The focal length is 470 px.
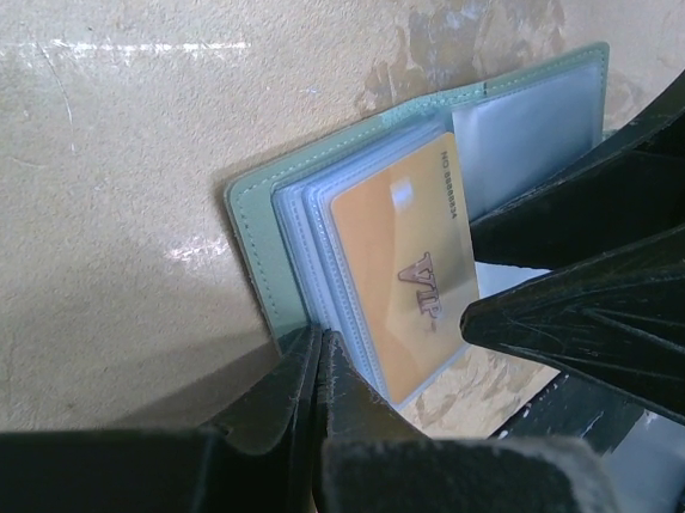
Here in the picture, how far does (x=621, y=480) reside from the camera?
41.7cm

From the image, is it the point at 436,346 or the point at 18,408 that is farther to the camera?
the point at 436,346

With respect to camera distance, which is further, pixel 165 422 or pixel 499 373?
pixel 499 373

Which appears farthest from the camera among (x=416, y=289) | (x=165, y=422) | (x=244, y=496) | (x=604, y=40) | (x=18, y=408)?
(x=604, y=40)

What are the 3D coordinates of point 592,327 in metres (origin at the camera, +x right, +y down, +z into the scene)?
(0.073, 0.021, 0.134)

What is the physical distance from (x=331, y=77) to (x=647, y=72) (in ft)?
0.774

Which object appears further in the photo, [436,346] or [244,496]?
[436,346]

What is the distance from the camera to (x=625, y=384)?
13.8cm

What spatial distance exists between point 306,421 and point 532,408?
23.6 cm

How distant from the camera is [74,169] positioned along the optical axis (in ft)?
0.333

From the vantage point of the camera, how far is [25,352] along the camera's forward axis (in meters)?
0.103

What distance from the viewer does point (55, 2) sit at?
3.67 inches

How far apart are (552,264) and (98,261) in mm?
154

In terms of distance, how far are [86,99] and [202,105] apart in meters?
0.026

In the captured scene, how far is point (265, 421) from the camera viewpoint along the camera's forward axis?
0.078 meters

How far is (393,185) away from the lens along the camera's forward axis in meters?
0.142

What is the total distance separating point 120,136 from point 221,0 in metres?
0.041

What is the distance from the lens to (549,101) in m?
0.178

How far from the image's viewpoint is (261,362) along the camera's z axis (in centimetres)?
14.4

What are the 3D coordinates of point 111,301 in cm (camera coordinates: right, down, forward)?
(-5.6, 1.1, 11.3)

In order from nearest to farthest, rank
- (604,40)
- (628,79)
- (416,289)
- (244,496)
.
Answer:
(244,496) → (416,289) → (604,40) → (628,79)

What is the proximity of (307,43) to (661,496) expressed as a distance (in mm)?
667

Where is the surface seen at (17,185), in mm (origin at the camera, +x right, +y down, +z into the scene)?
(-67, -15, 96)
